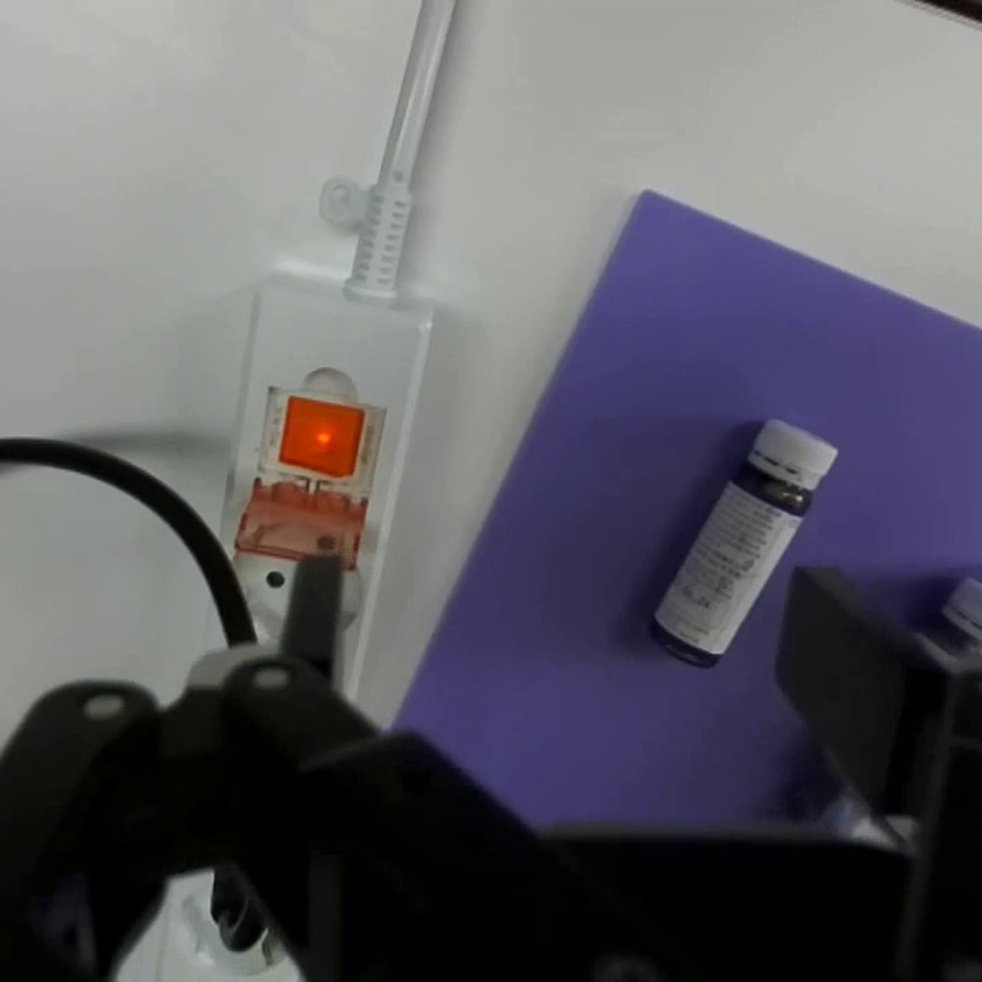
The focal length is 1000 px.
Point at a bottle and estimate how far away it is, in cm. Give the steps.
Position in the image: (765, 499)
Opposite edges: (678, 658), (803, 431)
Span in the image = √((803 − 678)² + (658 − 431)²) = 259 px
Actual span ≈ 8.0 cm
Depth = focal length × actual span / span in the image = 1000 × 8.0 / 259 = 30.9 cm
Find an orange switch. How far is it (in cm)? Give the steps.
Position in the image: (322, 424)
Opposite edges: (283, 431), (359, 445)
Span in the image = √((359 − 283)² + (445 − 431)²) = 77 px
Actual span ≈ 2.2 cm
Depth = focal length × actual span / span in the image = 1000 × 2.2 / 77 = 28.6 cm
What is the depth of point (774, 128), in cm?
28.3
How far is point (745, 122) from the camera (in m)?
0.283
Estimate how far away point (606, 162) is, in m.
0.288
